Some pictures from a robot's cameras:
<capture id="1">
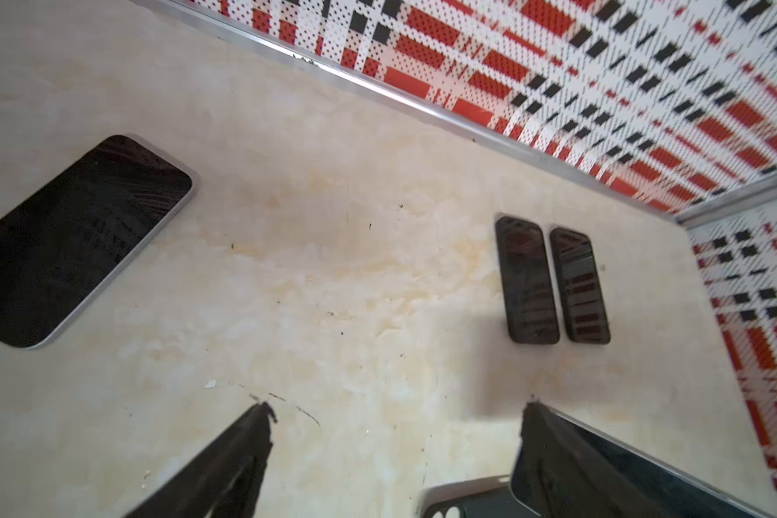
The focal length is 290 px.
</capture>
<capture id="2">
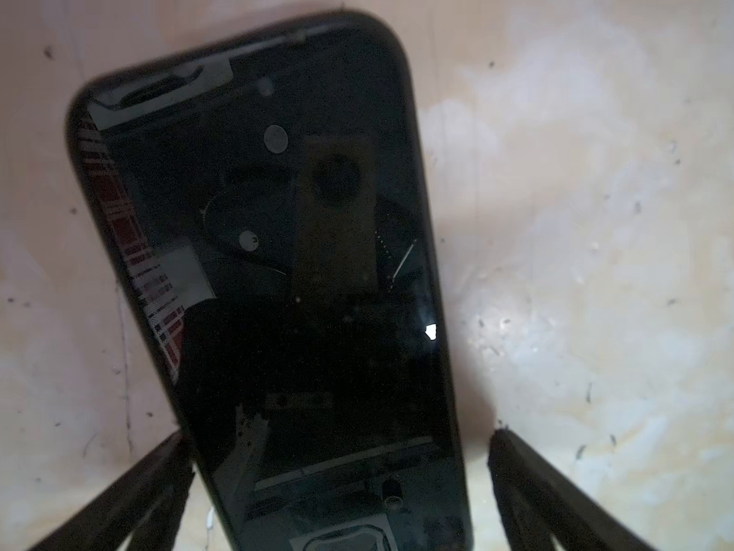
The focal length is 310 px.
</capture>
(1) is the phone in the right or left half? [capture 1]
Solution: right
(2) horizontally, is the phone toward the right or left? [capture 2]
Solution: left
